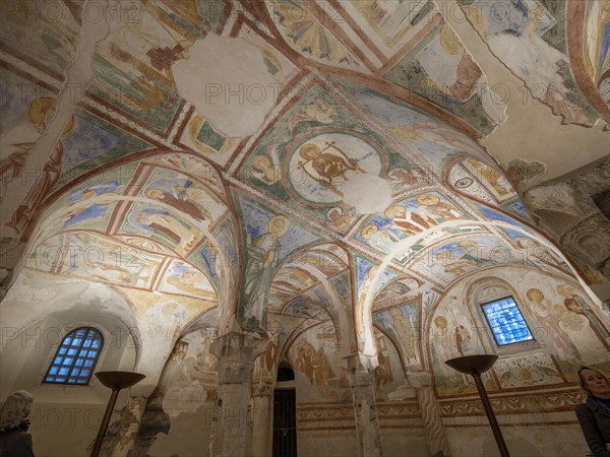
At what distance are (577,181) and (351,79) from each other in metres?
3.27

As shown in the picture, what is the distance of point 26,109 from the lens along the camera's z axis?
13.5ft

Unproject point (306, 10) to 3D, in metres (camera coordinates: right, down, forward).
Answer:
(0.02, -2.90, 4.19)

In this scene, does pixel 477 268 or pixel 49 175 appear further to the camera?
pixel 477 268

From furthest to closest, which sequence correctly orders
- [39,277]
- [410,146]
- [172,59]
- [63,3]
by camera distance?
[39,277], [410,146], [172,59], [63,3]

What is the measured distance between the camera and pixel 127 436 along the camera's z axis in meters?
10.4

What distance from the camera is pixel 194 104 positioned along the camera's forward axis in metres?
5.34

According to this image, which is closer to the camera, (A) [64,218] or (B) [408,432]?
(A) [64,218]

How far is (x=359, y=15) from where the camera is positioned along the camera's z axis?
4.14 metres

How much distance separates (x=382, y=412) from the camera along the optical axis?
41.2ft

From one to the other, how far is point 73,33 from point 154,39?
96cm

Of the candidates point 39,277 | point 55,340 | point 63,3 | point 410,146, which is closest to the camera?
point 63,3

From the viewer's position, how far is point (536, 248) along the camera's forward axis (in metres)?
8.76

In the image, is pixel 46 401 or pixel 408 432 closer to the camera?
pixel 46 401

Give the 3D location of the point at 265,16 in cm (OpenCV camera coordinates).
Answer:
(-54, -290, 431)

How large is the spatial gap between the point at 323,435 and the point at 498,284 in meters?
8.86

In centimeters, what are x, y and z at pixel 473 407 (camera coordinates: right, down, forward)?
(568, 605, 1062)

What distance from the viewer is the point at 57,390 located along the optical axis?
33.7ft

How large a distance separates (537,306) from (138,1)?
12482mm

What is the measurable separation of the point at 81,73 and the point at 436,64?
16.7 ft

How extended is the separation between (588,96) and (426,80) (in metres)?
2.00

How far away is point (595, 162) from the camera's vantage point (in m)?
3.07

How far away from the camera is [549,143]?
3244mm
